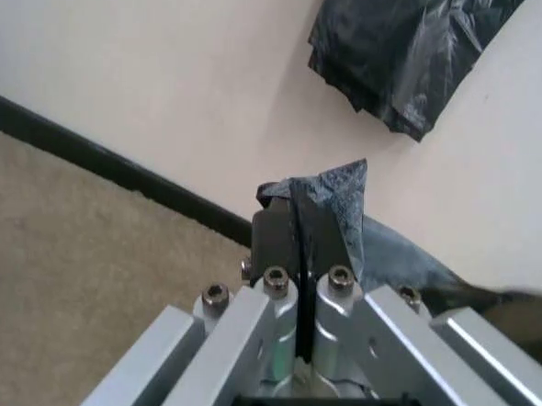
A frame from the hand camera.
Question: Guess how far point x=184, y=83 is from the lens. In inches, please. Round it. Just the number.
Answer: 20

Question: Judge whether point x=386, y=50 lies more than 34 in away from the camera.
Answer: no

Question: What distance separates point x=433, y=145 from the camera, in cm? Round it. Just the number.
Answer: 57

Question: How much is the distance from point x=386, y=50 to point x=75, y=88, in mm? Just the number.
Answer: 502

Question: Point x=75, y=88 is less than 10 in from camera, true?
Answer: no

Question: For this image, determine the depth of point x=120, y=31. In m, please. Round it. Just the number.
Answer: 0.46

